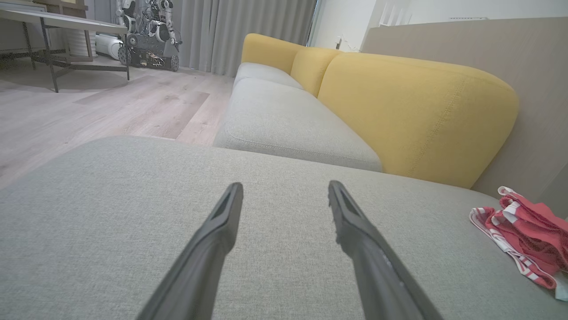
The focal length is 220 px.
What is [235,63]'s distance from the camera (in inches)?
134.12

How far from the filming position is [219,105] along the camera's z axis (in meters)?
1.988

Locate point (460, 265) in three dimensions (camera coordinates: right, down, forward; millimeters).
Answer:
(244, 133, 291)

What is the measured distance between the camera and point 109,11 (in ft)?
8.837

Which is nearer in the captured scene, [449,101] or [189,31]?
[449,101]

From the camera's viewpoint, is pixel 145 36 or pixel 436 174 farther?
pixel 145 36

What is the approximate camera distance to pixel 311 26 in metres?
3.259

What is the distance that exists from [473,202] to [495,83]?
1.208ft

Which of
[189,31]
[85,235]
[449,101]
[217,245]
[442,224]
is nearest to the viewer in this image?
[217,245]

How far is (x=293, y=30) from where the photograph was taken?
3285 millimetres

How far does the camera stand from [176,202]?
10.92 inches

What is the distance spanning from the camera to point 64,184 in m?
0.272

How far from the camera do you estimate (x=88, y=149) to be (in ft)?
1.180

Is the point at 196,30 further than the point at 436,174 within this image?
Yes

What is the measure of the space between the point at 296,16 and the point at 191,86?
78.49 inches

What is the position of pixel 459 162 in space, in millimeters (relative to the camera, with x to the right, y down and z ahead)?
(554, -24, 671)

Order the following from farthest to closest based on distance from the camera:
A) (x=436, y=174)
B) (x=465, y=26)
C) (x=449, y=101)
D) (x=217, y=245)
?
(x=465, y=26) > (x=436, y=174) > (x=449, y=101) > (x=217, y=245)

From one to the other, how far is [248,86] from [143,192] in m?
1.042

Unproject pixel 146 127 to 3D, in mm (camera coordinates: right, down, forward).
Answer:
(-806, -246, 1259)

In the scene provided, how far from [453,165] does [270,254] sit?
71.4 cm

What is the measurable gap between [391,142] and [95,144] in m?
0.825

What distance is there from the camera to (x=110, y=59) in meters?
2.567

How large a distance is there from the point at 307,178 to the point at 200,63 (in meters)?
3.617
